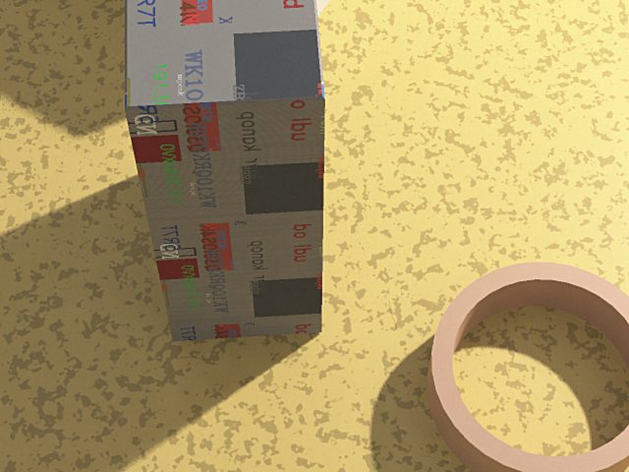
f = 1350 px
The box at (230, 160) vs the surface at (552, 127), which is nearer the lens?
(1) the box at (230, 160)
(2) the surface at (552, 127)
1
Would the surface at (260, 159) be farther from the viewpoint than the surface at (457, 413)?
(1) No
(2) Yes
1
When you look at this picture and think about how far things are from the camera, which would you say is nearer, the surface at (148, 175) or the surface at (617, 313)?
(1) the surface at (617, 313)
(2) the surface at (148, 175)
2
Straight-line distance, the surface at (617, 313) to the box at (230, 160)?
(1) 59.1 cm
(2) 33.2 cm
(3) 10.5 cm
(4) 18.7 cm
4
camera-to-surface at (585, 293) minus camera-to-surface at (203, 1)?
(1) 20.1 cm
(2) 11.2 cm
2
